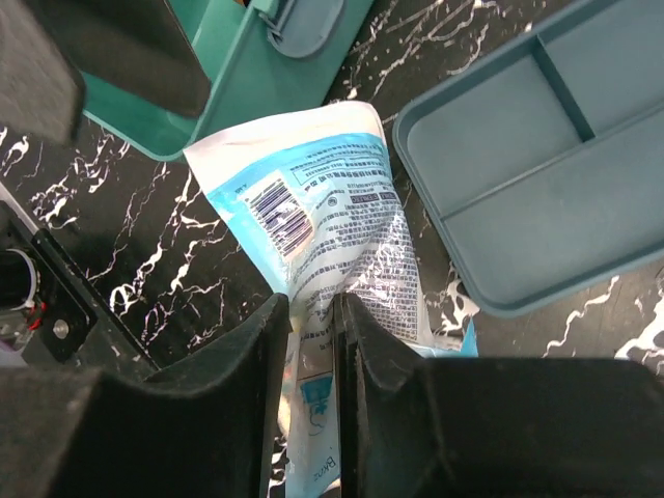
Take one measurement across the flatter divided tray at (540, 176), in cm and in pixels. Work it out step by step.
True size: about 15.4 cm
Edge pixels: (512, 40), (626, 269)
Size in pixels = sqrt((626 - 512)^2 + (269 - 40)^2) = 256 px
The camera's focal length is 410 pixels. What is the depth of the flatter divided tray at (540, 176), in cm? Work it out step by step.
Distance = focal length * true size / size in pixels = 410 * 15.4 / 256 = 24.7 cm
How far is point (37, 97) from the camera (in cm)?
6.9
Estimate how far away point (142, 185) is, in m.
0.389
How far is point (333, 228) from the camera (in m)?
0.147
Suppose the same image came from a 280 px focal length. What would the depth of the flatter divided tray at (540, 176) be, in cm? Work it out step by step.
Distance = focal length * true size / size in pixels = 280 * 15.4 / 256 = 16.8 cm
